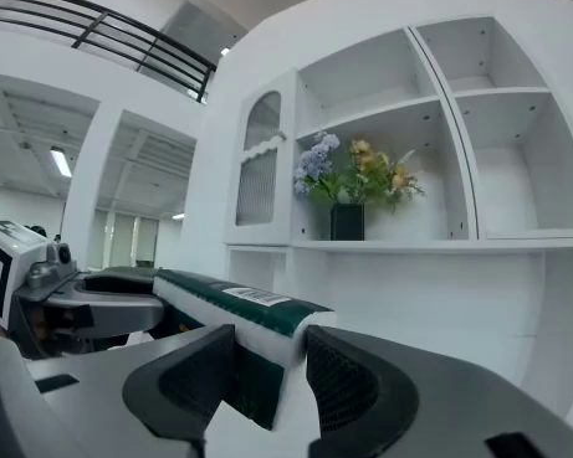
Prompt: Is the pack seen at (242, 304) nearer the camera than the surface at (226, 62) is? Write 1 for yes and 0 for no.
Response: 1

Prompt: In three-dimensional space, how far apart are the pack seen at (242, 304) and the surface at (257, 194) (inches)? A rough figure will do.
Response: 20 in

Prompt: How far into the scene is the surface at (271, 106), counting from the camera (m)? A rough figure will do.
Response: 0.62 m

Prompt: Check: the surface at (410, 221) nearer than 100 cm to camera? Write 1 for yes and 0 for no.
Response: 1

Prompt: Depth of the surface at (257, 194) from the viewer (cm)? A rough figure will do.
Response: 59 cm

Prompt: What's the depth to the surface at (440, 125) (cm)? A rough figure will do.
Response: 37 cm

